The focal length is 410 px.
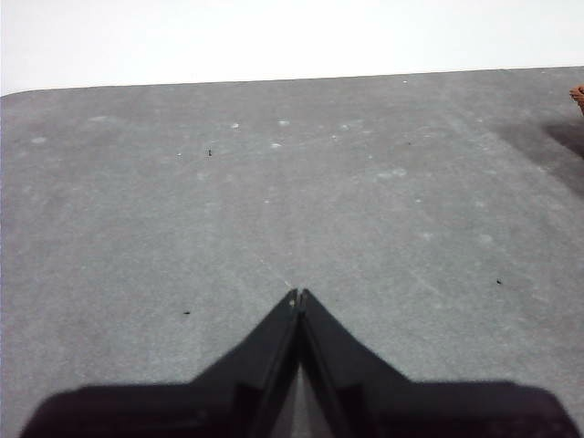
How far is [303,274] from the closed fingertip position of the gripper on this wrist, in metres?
0.170

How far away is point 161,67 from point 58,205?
358 mm

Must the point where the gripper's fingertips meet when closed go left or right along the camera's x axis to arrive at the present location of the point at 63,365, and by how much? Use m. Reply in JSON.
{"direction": "left", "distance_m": 0.136}

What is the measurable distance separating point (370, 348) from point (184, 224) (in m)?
0.188

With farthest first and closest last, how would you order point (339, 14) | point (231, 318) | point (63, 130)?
point (339, 14) > point (63, 130) > point (231, 318)

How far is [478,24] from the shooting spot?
0.678 m

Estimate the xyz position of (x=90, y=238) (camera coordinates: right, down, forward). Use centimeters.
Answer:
(-16.9, 1.5, 33.8)

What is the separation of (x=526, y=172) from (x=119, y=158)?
42.9cm

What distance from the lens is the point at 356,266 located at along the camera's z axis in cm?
30.9

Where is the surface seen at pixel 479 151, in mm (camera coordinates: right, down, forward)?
(202, -76, 465)

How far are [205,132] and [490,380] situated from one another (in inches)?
16.05

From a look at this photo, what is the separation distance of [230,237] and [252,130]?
222mm

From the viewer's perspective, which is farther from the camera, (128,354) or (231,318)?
(231,318)

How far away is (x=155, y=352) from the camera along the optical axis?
0.811 ft

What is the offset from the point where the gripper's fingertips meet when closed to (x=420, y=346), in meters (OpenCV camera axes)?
(0.073, 0.049, 0.117)

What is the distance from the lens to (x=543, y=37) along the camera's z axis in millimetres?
704

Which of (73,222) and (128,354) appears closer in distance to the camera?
(128,354)

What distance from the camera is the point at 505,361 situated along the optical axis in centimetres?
24.1

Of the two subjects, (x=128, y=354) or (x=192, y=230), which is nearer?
(x=128, y=354)

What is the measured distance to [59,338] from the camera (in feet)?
0.840

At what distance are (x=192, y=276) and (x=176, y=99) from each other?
0.399 m

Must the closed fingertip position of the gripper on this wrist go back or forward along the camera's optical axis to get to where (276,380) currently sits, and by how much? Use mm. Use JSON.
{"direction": "back", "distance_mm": 48}

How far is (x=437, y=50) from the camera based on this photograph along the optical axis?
2.274 ft

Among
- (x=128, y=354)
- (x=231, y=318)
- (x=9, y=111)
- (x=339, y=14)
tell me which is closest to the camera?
(x=128, y=354)

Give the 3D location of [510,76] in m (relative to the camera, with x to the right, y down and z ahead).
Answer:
(0.354, -0.240, 0.697)

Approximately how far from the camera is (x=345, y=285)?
0.293m

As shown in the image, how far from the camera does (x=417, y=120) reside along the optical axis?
54.0cm
